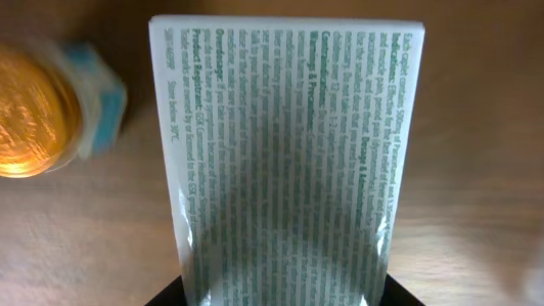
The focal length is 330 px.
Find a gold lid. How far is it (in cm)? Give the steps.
Position in the image: (17, 105)
Opposite edges: (19, 51), (19, 176)
Apparent size = 176 - 51 = 125 px
Actual size ≈ 4.4 cm
Depth = focal length · actual size / apparent size = 330 · 4.4 / 125 = 11.6 cm
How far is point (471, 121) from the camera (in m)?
0.17
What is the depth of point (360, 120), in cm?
6.5
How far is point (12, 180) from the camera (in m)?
0.17
